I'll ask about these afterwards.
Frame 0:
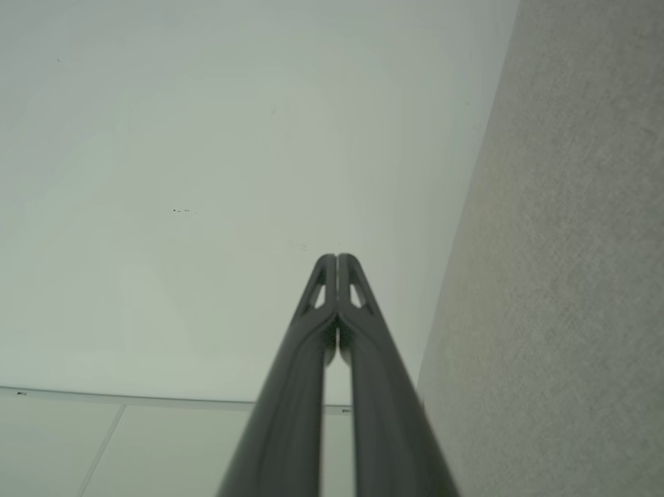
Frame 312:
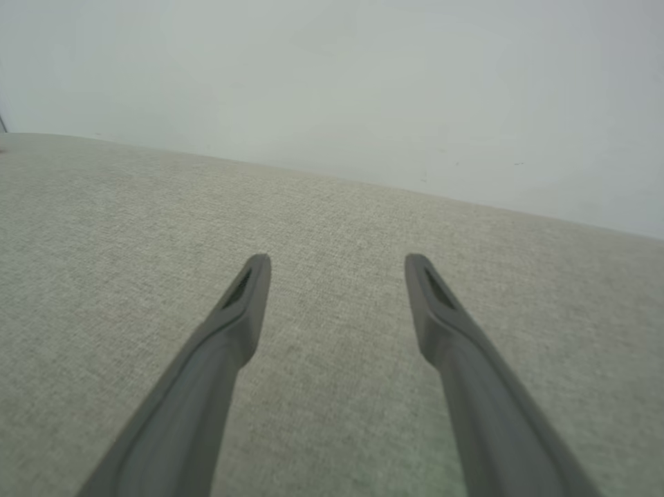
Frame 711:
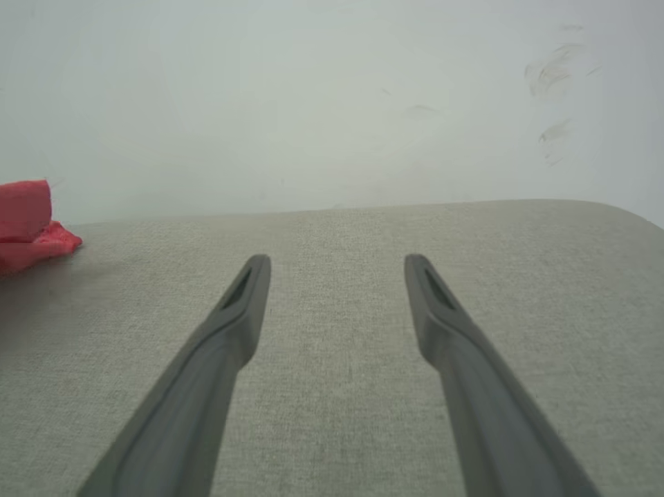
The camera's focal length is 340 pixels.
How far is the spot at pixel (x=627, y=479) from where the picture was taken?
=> Its depth is about 14.2 centimeters.
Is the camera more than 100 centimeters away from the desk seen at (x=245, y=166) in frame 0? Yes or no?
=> No
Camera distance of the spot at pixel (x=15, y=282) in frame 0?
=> That's 85.0 centimeters.
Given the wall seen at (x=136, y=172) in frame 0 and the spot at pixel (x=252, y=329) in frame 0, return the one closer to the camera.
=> the wall seen at (x=136, y=172) in frame 0
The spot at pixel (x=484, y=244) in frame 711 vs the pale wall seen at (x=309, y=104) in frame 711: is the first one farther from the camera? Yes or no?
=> No
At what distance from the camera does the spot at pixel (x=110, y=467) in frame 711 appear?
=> Depth: 5.2 centimeters.
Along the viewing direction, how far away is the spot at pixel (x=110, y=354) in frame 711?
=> Approximately 22.2 centimeters.
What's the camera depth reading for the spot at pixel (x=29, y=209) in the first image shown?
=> Roughly 71.6 centimeters.
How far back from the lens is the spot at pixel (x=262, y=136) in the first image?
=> Its depth is about 60.1 centimeters.
